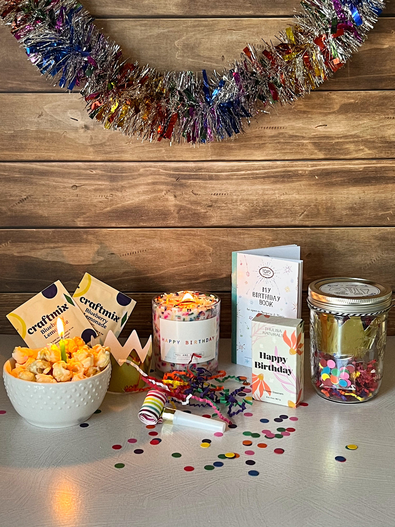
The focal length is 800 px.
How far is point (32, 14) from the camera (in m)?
0.961
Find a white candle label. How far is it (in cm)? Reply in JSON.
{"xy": [188, 340], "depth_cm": 95.4}
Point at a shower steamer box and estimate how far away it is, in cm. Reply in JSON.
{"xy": [277, 359], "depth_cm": 89.8}
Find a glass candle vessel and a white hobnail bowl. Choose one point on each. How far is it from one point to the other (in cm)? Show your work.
Glass candle vessel: pixel (186, 331), depth ≈ 95.0 cm
White hobnail bowl: pixel (56, 398), depth ≈ 83.3 cm
Gap across the image ≈ 14.5 cm
Depth gap = 95.0 - 83.3 = 11.7 cm
Total distance = √(gap across the image² + depth gap²) = √(14.5² + 11.7²) = 18.6 cm
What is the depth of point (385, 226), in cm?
108.9
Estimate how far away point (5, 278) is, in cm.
110.6
